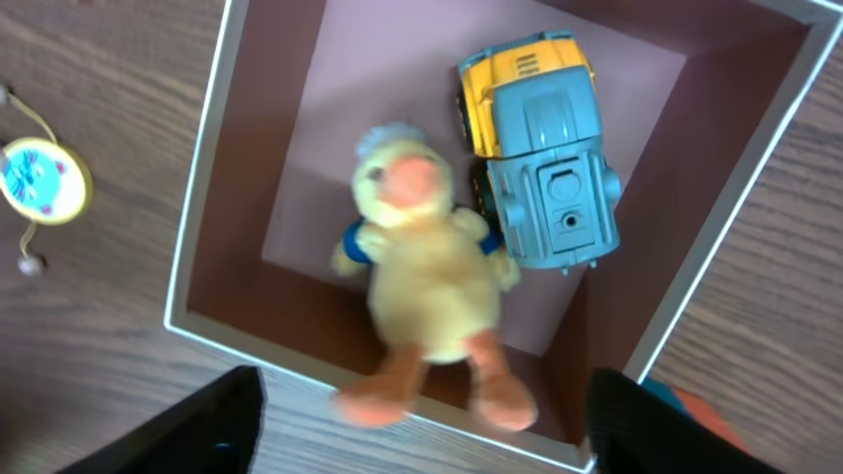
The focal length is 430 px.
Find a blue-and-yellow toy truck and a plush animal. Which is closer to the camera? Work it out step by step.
Blue-and-yellow toy truck: pixel (545, 184), depth ≈ 17.3 cm
Plush animal: pixel (445, 269), depth ≈ 19.4 cm
Compare the depths: 17.3 < 19.4
Closer: blue-and-yellow toy truck
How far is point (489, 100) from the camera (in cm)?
18.1
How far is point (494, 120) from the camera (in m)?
0.176
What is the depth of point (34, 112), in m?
0.254
